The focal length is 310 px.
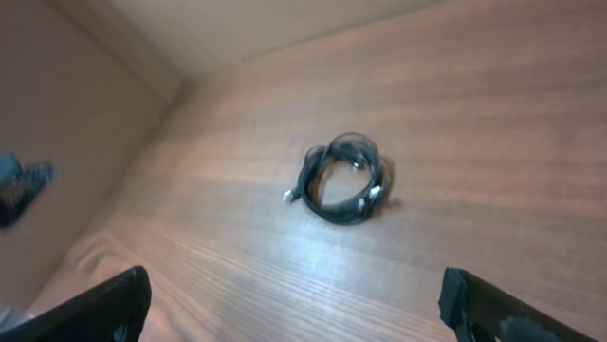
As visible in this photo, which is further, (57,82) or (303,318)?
(57,82)

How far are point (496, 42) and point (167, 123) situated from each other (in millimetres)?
843

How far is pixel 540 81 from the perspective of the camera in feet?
1.189

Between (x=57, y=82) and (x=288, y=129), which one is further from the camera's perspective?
(x=57, y=82)

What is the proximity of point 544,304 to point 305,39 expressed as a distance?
670 millimetres

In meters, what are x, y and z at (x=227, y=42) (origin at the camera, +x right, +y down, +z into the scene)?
(-0.199, -0.347, 0.833)

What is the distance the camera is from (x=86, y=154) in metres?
0.839

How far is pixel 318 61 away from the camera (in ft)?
2.154

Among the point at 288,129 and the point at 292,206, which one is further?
the point at 288,129

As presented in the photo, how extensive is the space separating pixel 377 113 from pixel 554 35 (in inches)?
9.31

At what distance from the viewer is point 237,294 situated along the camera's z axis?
0.429 m

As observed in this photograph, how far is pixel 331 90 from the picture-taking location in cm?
57.3

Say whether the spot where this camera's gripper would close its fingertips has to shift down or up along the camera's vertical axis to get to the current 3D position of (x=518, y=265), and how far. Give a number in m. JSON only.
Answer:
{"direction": "down", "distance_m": 0.052}

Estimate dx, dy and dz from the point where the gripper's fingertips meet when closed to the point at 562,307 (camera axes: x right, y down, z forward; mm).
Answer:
(212, 76, 151)

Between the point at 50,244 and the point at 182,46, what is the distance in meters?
0.644

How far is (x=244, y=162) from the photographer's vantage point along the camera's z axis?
59.7 cm

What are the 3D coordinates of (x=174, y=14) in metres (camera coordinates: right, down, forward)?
(-0.332, -0.411, 0.808)

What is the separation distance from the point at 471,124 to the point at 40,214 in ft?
3.165

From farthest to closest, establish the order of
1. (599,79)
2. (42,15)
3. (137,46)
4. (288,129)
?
(137,46), (42,15), (288,129), (599,79)

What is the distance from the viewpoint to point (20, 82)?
728mm

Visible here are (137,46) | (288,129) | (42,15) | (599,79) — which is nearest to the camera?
(599,79)

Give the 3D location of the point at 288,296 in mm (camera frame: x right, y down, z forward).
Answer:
(-15, 158, 383)

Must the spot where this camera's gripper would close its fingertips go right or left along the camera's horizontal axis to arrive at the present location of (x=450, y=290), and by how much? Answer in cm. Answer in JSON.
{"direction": "right", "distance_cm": 4.6}

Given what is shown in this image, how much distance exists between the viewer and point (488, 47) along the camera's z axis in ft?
1.415

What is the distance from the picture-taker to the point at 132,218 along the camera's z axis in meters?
0.716

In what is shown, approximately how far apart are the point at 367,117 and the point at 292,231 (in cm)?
21.1

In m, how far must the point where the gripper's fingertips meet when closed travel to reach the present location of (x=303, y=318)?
0.296
